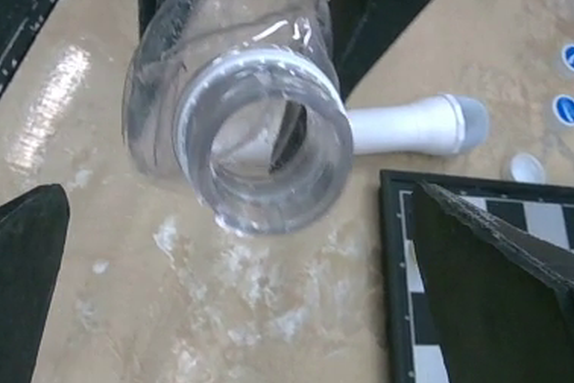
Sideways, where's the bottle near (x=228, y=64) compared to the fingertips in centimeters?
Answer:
left: 0.1
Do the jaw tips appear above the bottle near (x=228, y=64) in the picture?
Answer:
no
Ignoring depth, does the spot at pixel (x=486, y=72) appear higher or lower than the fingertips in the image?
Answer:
higher
